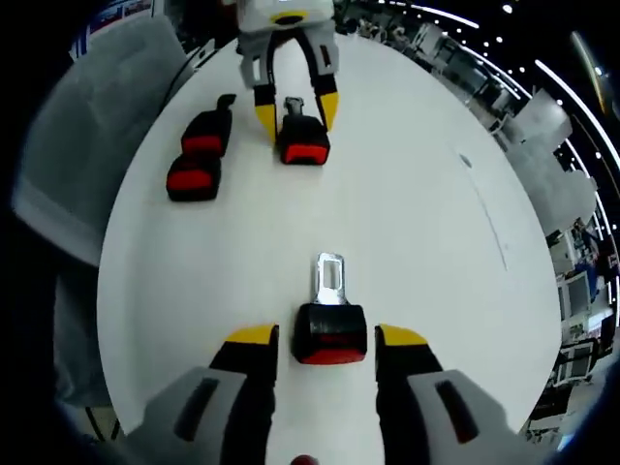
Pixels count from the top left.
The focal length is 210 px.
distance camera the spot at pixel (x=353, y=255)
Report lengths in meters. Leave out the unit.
0.192
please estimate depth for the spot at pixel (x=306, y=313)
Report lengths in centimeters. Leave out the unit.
13.5
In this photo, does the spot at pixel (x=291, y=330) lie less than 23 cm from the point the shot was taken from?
Yes.
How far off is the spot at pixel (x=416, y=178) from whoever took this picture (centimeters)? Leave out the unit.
26.8
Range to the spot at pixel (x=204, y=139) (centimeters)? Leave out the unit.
16.7
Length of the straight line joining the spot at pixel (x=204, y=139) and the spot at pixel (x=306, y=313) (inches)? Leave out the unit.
7.3
